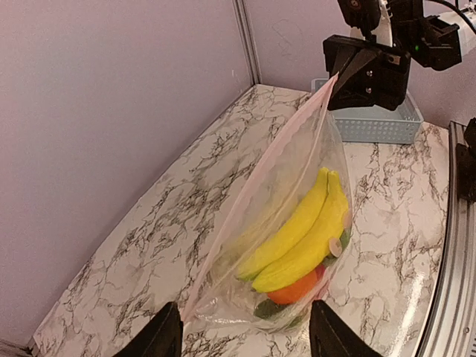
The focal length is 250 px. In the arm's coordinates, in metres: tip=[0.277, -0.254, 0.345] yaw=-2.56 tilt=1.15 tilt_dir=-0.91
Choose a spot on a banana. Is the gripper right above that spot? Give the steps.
Banana: pixel (309, 252)
Going straight down, the gripper lands at: (284, 349)
Error right in the picture ≈ 0.044 m
Error up in the picture ≈ 0.097 m
Picture right, in the arm's axes = (cos(yaw), sin(yaw)) = (cos(-2.56), sin(-2.56)) = (-0.836, -0.549)
Picture up, in the arm's axes = (-sin(yaw), cos(yaw)) = (0.549, -0.836)
Move = error right · picture right + error up · picture up = 0.044 · (-0.836, -0.549) + 0.097 · (0.549, -0.836) = (0.016, -0.105) m
Goal = tip + move = (0.277, -0.254) + (0.016, -0.105) = (0.293, -0.359) m
Distance to move = √(0.016² + (-0.105)²) = 0.106 m
Lined up (within 0.02 m)? 0.106 ≥ 0.02, so no
